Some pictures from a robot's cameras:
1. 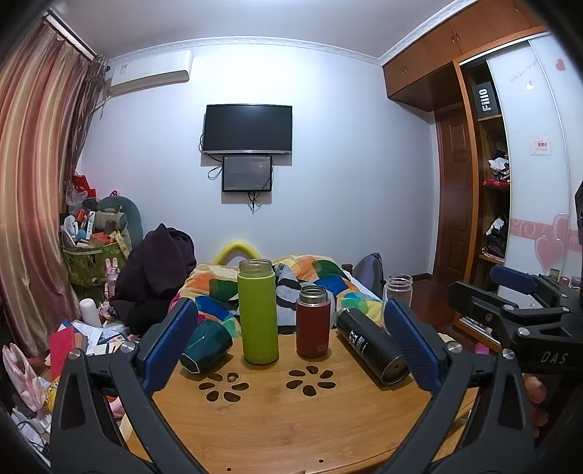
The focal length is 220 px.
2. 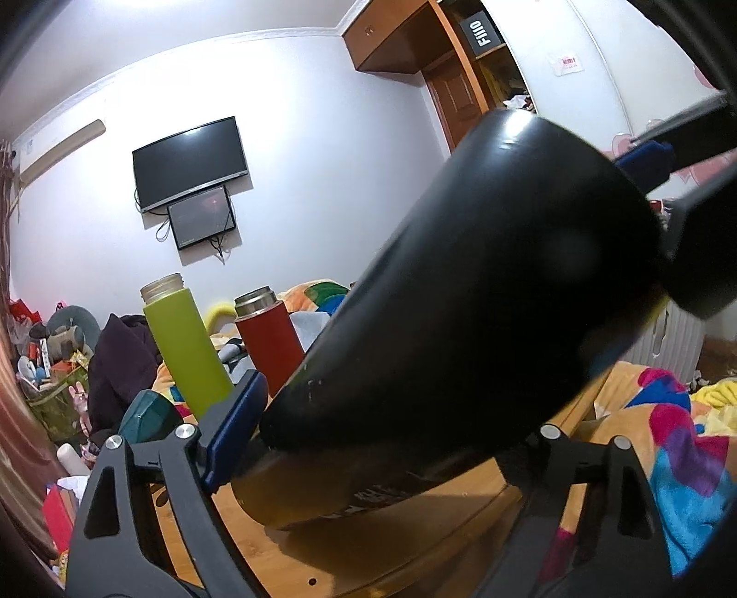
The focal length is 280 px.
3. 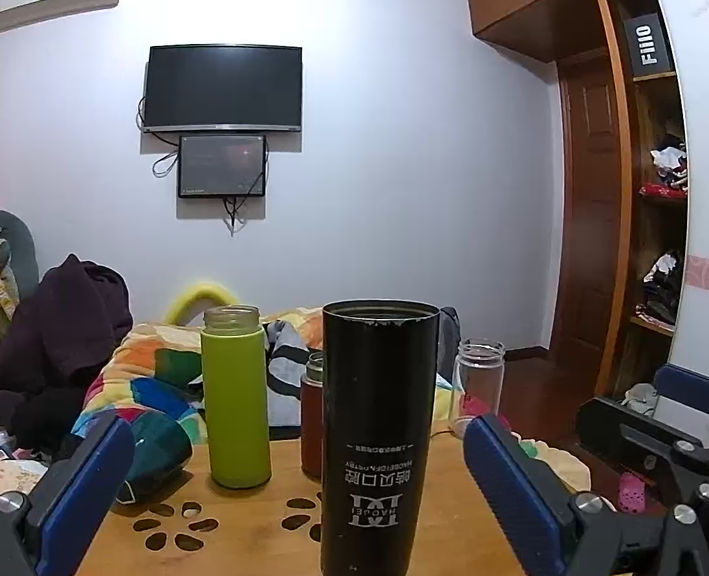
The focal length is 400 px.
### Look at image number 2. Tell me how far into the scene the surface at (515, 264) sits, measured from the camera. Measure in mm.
40 millimetres.

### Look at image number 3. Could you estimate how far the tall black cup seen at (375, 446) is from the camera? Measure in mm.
189 millimetres.

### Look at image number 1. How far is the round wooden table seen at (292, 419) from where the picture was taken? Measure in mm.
213 millimetres.

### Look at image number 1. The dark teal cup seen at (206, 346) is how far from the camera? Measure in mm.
308 millimetres.

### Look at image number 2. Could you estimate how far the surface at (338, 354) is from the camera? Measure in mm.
65 millimetres.

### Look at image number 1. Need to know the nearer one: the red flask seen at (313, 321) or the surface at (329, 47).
The red flask seen at (313, 321).

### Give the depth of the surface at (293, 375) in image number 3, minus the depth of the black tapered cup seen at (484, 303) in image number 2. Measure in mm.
653 millimetres.

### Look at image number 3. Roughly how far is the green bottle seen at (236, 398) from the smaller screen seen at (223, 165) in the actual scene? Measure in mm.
1536 millimetres.

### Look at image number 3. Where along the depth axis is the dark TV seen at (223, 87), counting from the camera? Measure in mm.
1586 millimetres.

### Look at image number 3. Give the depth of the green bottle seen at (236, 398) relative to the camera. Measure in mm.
342 millimetres.

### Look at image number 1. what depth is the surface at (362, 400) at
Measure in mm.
239 millimetres.

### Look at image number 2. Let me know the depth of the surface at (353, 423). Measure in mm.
62 millimetres.

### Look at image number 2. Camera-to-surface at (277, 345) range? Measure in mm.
285 millimetres.

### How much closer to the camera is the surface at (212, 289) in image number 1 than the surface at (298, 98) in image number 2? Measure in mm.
786 millimetres.

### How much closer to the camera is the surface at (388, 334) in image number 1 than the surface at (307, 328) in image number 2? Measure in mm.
286 millimetres.

